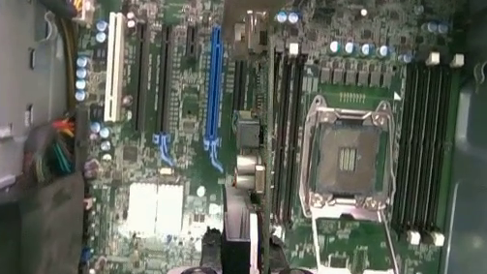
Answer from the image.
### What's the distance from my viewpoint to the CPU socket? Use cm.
About 32.1 cm.

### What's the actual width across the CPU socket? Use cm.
About 7.8 cm.

